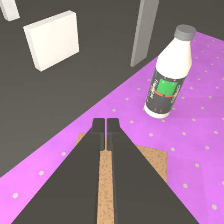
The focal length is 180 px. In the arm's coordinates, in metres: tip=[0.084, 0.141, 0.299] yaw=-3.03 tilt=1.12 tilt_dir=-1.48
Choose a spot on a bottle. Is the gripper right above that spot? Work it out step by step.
Bottle: pixel (170, 73)
Going straight down, the gripper lands at: (100, 213)
Offset right in the image ≈ 0.117 m
Offset up in the image ≈ 0.200 m
Image right, in the arm's axes = (cos(yaw), sin(yaw)) = (cos(-3.03), sin(-3.03)) = (-0.994, -0.111)
Image up, in the arm's axes = (-sin(yaw), cos(yaw)) = (0.111, -0.994)
Move = offset right · image right + offset up · image up = 0.117 · (-0.994, -0.111) + 0.200 · (0.111, -0.994) = (-0.094, -0.212) m
Goal = tip + move = (0.084, 0.141) + (-0.094, -0.212) = (-0.010, -0.071) m
Length of the move = √((-0.094)² + (-0.212)²) = 0.232 m
Lined up (within 0.02 m)? 0.232 ≥ 0.02, so no
